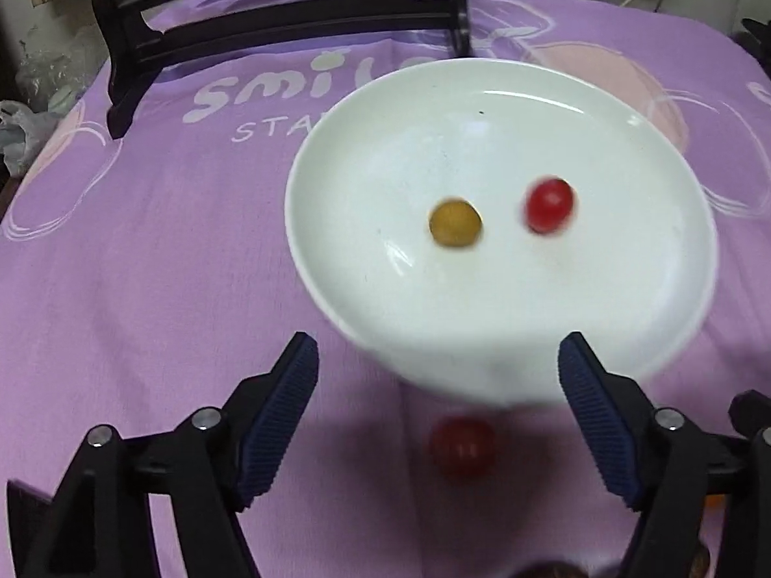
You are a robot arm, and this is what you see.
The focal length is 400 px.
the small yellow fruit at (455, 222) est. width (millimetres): 28
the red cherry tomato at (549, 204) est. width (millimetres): 27
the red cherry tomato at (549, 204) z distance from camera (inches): 8.3
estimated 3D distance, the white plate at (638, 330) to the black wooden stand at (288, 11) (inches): 14.7
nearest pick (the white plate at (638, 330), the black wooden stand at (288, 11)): white plate
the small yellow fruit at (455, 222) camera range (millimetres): 208
